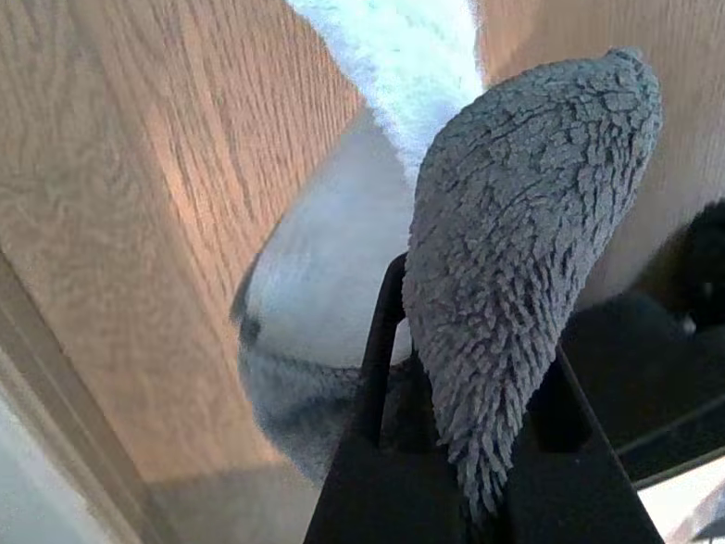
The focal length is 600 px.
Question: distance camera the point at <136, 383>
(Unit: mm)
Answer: about 603 millimetres

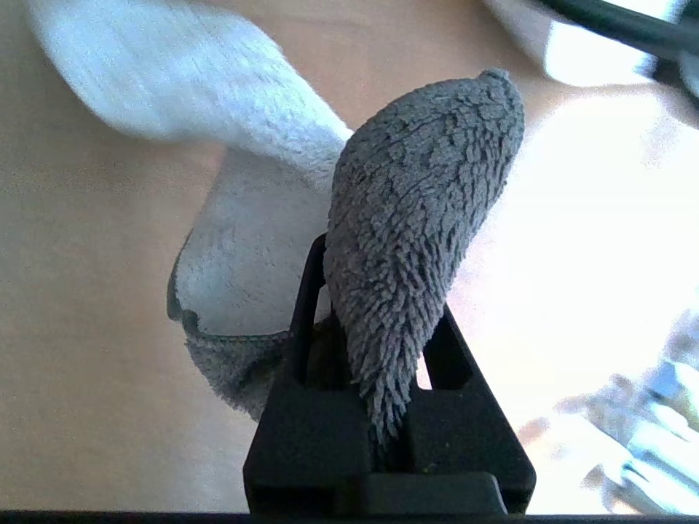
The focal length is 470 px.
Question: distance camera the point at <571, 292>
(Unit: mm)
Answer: about 705 millimetres

